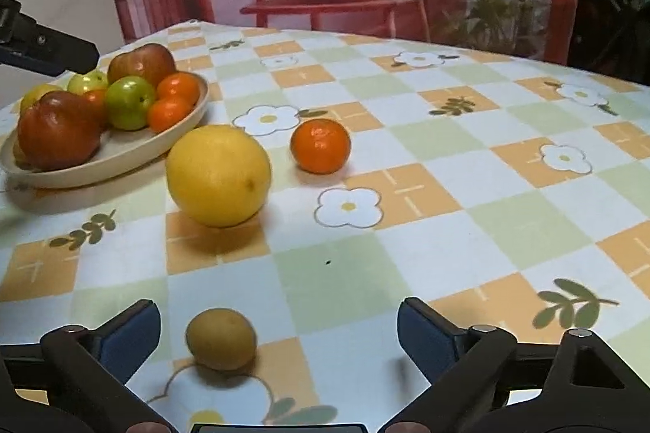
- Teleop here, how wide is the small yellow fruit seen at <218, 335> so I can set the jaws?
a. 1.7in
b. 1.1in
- b
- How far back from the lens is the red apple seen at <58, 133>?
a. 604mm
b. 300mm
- b
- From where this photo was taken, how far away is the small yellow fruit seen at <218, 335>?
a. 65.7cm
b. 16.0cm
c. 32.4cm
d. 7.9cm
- b
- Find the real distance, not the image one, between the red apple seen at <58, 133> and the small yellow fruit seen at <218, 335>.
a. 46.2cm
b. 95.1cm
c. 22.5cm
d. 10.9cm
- c
